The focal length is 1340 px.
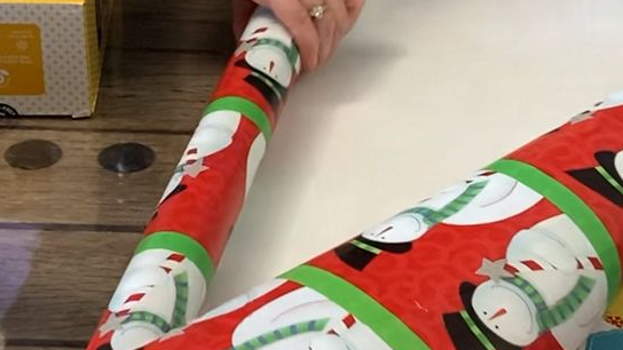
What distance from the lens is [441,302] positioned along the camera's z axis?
0.69m

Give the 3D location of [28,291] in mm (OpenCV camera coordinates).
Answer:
(-188, 77, 899)

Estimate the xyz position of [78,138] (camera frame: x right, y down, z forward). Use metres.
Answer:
(-0.18, -0.03, 1.05)

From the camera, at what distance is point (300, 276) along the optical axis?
0.70 m

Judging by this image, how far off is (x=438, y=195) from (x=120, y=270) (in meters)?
0.24

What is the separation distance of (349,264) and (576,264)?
0.44 ft

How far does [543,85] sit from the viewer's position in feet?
3.37

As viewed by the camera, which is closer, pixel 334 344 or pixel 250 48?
pixel 334 344

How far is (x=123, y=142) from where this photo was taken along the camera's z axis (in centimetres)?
105

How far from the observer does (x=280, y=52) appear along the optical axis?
96cm

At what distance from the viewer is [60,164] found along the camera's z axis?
1.02 meters

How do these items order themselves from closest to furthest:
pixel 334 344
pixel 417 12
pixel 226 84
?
pixel 334 344 < pixel 226 84 < pixel 417 12

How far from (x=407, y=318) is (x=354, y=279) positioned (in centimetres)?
4

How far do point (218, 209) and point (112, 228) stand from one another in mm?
168

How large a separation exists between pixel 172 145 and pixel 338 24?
0.53 feet

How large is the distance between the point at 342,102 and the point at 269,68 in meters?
0.09

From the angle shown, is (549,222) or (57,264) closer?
(549,222)

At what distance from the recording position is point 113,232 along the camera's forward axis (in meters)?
0.95

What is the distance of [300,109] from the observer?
100cm

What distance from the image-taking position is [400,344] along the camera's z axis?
0.67 m

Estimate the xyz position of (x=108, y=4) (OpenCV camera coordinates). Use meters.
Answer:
(-0.18, -0.15, 1.18)

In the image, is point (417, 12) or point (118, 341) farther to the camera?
point (417, 12)

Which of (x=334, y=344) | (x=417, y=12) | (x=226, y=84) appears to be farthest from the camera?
(x=417, y=12)
